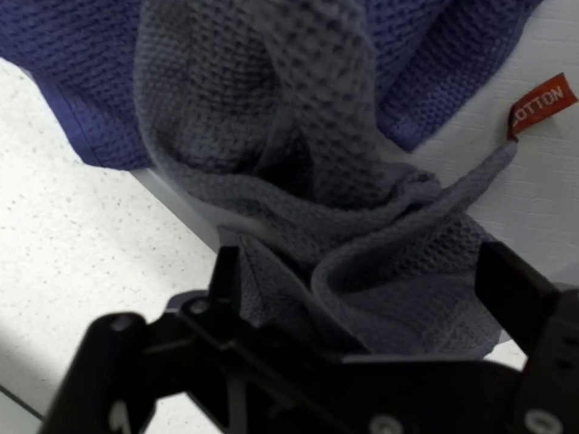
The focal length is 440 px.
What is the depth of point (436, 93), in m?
0.196
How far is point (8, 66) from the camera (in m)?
0.235
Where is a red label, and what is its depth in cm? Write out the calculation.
Pixel: (543, 103)
Opposite edges: (526, 94), (543, 120)
Size in pixels = √((543 − 526)² + (120 − 94)²) = 31 px
Physical size ≈ 1.3 cm
Distance = focal length × physical size ÷ size in pixels = 440 × 1.3 ÷ 31 = 18.5 cm
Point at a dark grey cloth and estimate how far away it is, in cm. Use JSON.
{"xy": [332, 132], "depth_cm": 13.2}
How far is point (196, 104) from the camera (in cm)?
16.2
